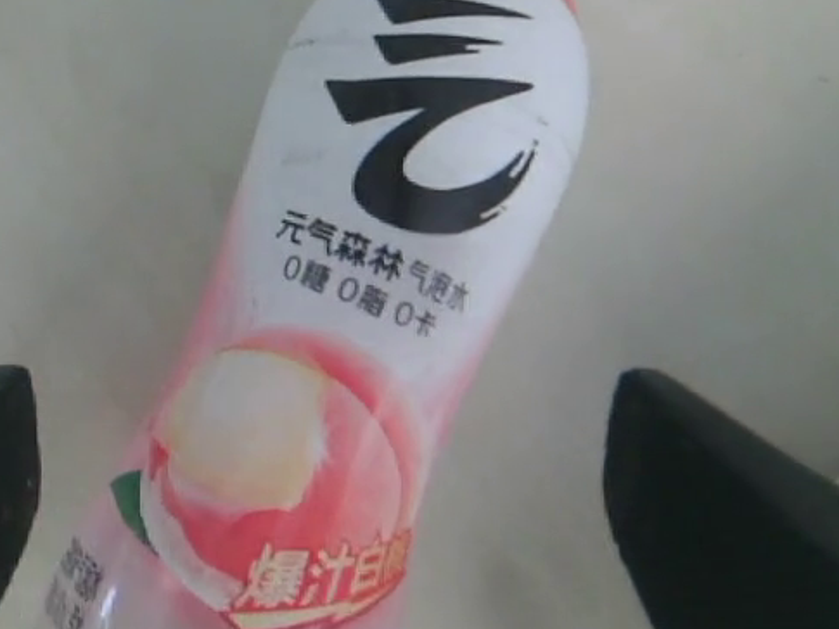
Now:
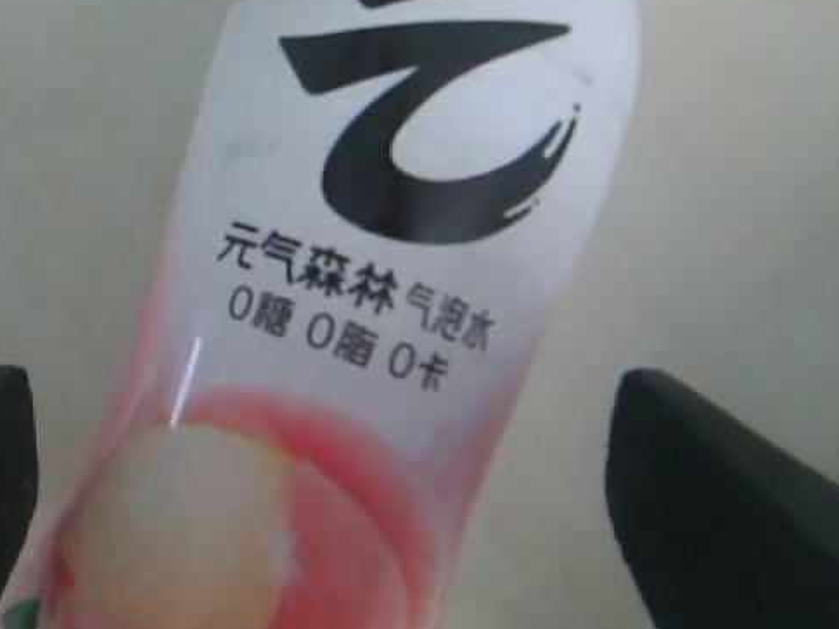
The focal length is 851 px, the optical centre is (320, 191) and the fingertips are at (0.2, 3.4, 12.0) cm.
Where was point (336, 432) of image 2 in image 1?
[356, 361]
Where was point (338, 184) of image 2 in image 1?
[364, 187]
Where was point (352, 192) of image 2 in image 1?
[374, 194]
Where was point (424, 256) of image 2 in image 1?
[422, 242]
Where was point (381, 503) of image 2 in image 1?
[386, 412]
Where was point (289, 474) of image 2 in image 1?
[323, 388]
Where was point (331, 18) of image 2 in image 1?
[363, 68]
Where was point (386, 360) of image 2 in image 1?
[393, 313]
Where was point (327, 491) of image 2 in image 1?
[349, 402]
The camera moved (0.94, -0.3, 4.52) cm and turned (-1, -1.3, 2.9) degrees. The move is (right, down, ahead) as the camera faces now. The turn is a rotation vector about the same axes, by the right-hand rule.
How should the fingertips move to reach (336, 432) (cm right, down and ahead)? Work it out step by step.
In image 1: (356, 361)
Lens distortion: small
Corrected for the turn = (356, 361) rotated by (1, 1.3, -2.9) degrees = (383, 343)
Disparity in y = 343 - 432 = -89 px
Pixels from centre = 343 - 191 = 152 px
Depth = (focal length * move down - pixels from centre * move ahead) / disparity = (851 * (-0.3) - 152 * 4.52) / (-89) = (-255.3 - 687.04) / (-89) = -942.34 / (-89) = 10.6 cm
Right of the camera = (x - centre x) * depth / focal length = (336 - 320) * 10.6 / 851 = 0.2 cm
Down from the camera = (y - centre y) * depth / focal length = (432 - 191) * 10.6 / 851 = 3.0 cm
Offset = (right, down, depth) - fingertips = (0.2, 3.0, 10.6) - (0.2, 3.4, 12.0) = (0.0, -0.4, -1.4) cm
Is that point where the fingertips would close? yes
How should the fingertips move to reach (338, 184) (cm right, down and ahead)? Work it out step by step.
In image 1: (364, 187)
Lens distortion: small
Corrected for the turn = (364, 187) rotated by (1, 1.3, -2.9) degrees = (383, 169)
Disparity in x = 383 - 338 = 45 px
Pixels from centre = 383 - 320 = 63 px
Depth = (focal length * move right - pixels from centre * move ahead) / disparity = (851 * 0.94 - 63 * 4.52) / 45 = (799.94 - 284.76) / 45 = 515.18 / 45 = 11.4 cm
Right of the camera = (x - centre x) * depth / focal length = (338 - 320) * 11.4 / 851 = 0.2 cm
Down from the camera = (y - centre y) * depth / focal length = (184 - 191) * 11.4 / 851 = -0.1 cm
Offset = (right, down, depth) - fingertips = (0.2, -0.1, 11.4) - (0.2, 3.4, 12.0) = (0.0, -3.5, -0.6) cm
Is that point where the fingertips would close? no
